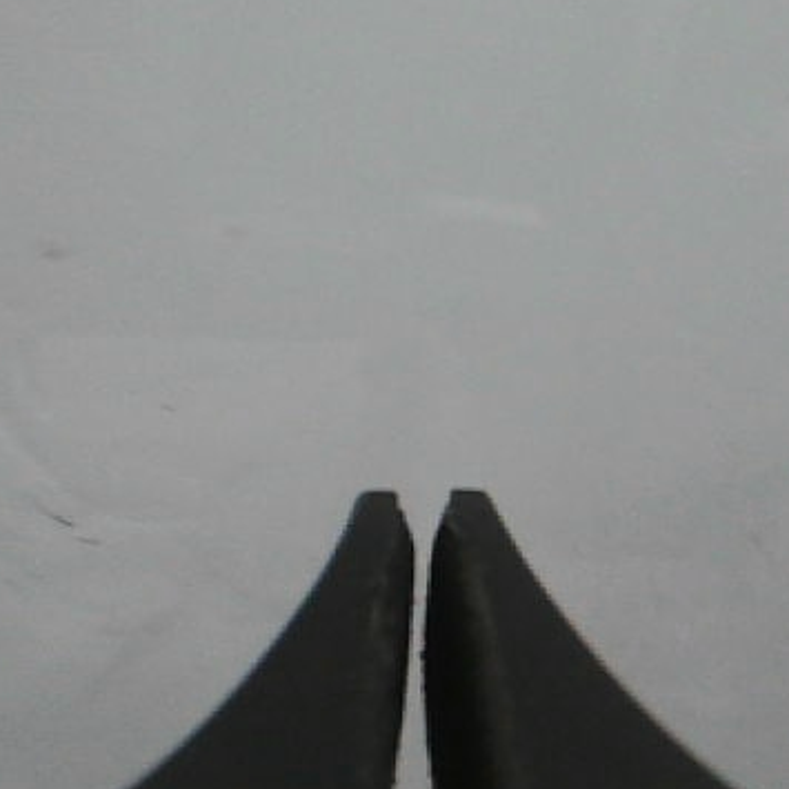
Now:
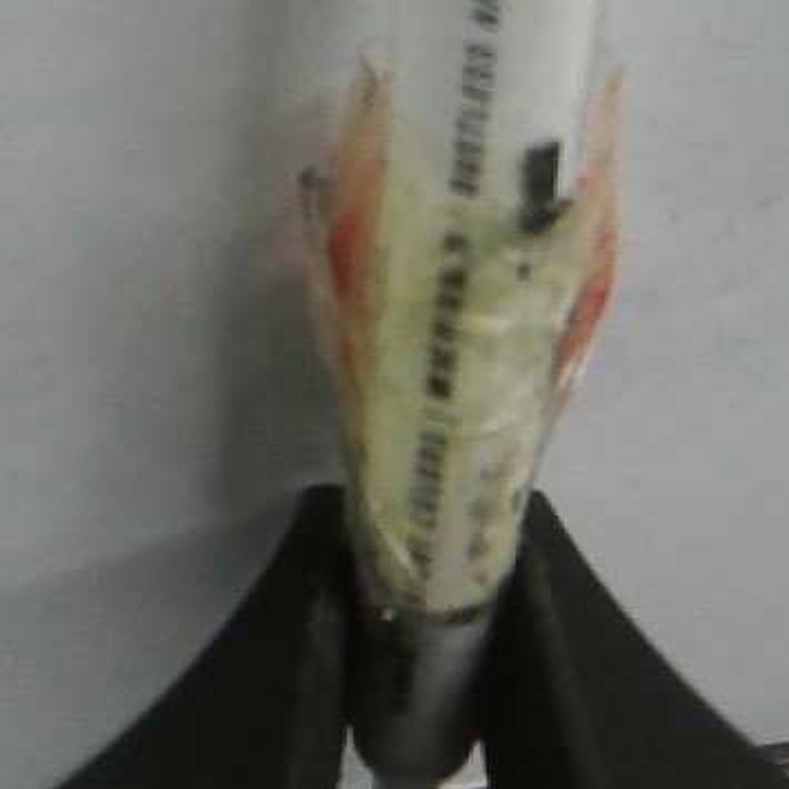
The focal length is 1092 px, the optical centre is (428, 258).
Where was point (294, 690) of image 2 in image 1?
on the gripper
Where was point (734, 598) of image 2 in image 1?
out of view
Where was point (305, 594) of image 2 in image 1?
on the gripper
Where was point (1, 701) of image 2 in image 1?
out of view
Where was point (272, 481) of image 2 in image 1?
out of view
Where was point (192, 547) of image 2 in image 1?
out of view
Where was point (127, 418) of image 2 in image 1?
out of view
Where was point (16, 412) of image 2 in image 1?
out of view
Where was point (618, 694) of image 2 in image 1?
on the gripper
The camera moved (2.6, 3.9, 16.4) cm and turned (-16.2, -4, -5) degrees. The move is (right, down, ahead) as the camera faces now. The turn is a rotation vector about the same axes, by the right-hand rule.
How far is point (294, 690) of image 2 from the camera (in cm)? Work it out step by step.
Same point in image 1: it moves with the camera, so can't triangulate
Estimated depth ≈ 7.6 cm
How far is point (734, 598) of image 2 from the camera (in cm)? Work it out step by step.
Same point in image 1: out of view, so can't triangulate
Estimated depth ≈ 15.0 cm
